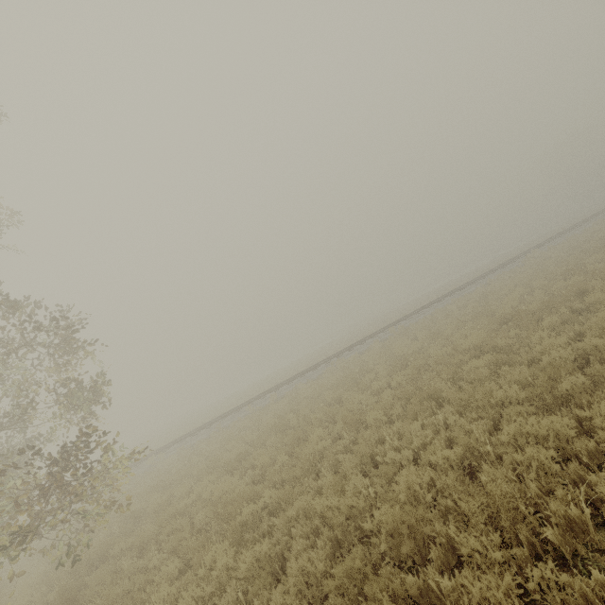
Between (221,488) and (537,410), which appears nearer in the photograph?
(537,410)

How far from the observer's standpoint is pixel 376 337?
23.6 m

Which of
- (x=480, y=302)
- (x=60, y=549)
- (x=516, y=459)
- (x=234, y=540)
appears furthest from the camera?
(x=480, y=302)

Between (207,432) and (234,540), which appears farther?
(207,432)

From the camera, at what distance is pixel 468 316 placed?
1495 centimetres

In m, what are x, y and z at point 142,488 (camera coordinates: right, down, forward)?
(-7.71, 8.93, 14.55)

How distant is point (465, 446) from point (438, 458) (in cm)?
52

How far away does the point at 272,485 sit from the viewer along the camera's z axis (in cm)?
795

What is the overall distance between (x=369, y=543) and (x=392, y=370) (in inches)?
311

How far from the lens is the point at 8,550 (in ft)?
22.6

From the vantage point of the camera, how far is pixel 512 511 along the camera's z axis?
354 cm

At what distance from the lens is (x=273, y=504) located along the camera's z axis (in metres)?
6.66

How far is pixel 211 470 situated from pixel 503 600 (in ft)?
37.9

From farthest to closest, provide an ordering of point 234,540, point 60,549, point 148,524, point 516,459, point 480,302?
1. point 480,302
2. point 148,524
3. point 60,549
4. point 234,540
5. point 516,459

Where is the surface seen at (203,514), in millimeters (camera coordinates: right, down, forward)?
(-2579, 5541, 7898)

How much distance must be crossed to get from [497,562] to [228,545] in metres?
4.49

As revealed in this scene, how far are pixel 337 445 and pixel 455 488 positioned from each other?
455 cm

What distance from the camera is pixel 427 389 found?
7996mm

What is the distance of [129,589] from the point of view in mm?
6367

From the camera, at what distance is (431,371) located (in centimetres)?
1055

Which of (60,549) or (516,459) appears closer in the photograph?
(516,459)

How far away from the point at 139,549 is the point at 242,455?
377 cm

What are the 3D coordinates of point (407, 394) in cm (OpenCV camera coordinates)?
(303, 265, 870)
